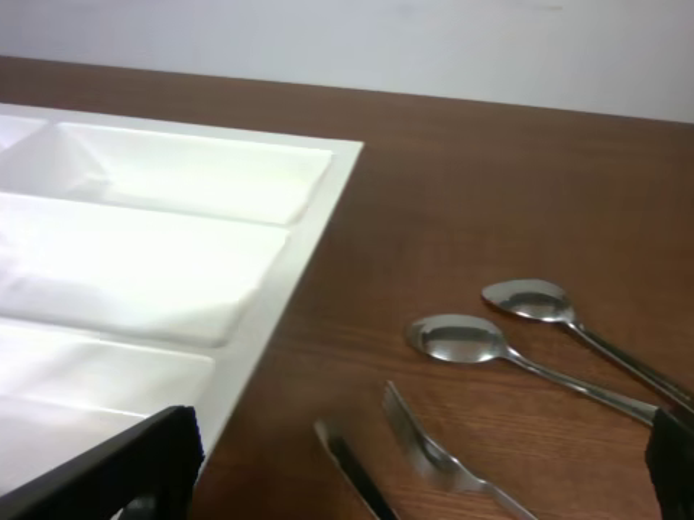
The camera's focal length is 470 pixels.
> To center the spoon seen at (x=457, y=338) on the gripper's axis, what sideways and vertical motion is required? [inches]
0.9 inches to the right, 3.9 inches down.
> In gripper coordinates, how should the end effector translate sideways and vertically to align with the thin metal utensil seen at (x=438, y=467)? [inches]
0.4 inches to the right, 4.9 inches down.
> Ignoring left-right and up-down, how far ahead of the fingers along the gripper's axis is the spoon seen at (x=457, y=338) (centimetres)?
17.9 centimetres.
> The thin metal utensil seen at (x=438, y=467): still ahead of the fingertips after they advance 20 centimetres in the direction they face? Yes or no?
No.
